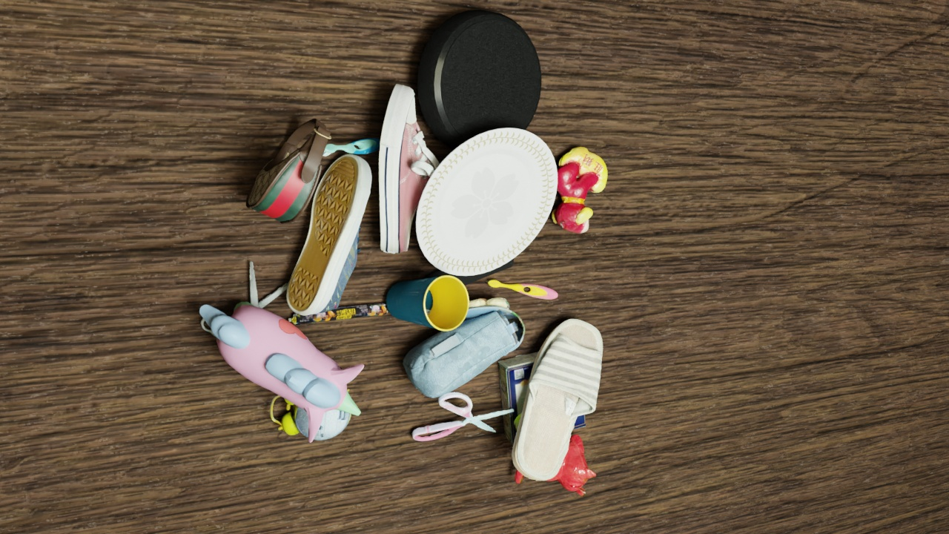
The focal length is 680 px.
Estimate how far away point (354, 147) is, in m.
0.926
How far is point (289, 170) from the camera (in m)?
0.842
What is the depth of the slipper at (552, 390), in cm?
109.1
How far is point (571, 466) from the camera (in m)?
1.120
